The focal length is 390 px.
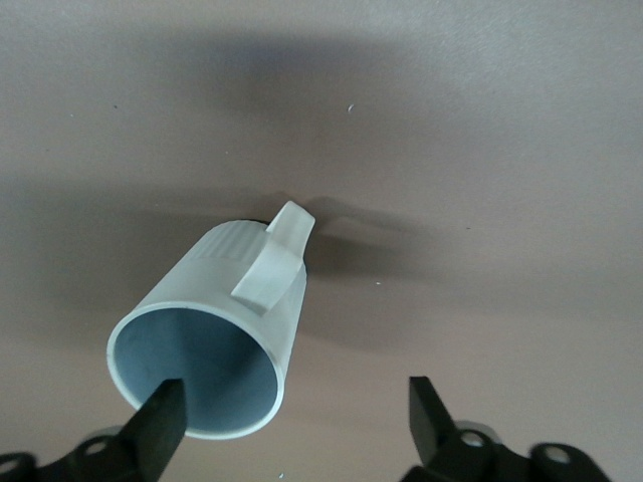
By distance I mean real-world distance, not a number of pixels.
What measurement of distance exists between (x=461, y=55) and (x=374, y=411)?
0.263m

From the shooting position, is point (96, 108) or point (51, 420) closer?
point (96, 108)

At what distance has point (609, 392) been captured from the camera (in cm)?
28.2

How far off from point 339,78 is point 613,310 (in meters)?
0.230

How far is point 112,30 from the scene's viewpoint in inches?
8.32

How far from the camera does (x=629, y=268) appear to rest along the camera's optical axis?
24.0cm

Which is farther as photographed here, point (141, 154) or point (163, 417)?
point (141, 154)

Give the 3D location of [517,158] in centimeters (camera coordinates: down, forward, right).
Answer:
(-4.8, 21.8, 10.9)

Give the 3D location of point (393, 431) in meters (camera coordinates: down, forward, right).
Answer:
(0.158, 0.323, 0.058)

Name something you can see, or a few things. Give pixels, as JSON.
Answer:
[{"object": "cup", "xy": [216, 321]}]

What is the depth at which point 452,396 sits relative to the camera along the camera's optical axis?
300 mm

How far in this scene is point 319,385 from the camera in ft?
1.014

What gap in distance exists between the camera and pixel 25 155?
0.817 ft

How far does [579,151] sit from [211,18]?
0.695 feet

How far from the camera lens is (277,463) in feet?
1.172

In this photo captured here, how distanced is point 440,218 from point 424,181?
0.086 feet

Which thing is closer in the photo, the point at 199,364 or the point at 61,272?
the point at 199,364

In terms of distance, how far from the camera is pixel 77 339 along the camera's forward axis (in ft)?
1.036
